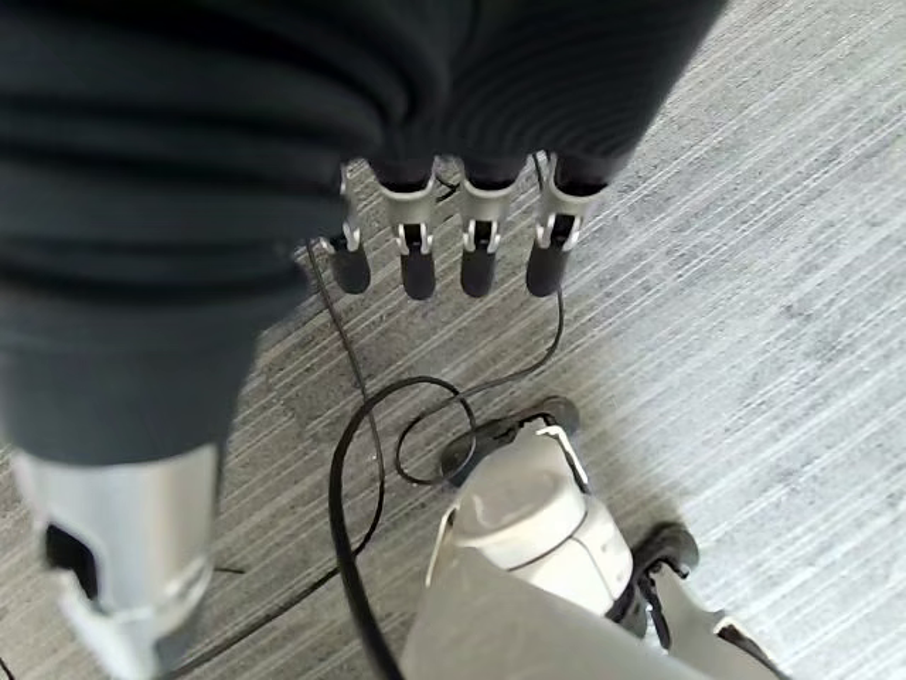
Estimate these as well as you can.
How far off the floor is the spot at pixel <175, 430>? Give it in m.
0.506 metres
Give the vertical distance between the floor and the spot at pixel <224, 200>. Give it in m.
0.516 metres
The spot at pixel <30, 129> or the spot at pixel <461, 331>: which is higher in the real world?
The spot at pixel <30, 129>
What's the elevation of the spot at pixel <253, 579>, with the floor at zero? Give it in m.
0.000 metres
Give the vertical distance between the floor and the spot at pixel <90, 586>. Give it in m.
0.501 metres
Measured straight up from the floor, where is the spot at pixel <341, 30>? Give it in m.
0.518 metres
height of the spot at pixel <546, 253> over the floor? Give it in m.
0.398 metres
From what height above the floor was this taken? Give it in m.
0.568 metres
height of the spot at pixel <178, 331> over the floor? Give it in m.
0.513 metres
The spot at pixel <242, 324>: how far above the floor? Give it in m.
0.508 metres
